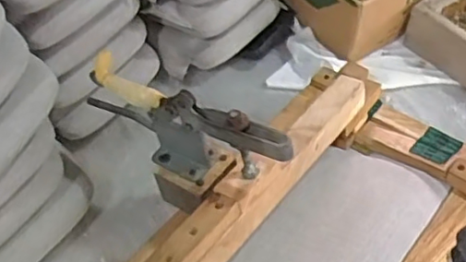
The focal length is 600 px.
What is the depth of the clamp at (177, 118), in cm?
63.0
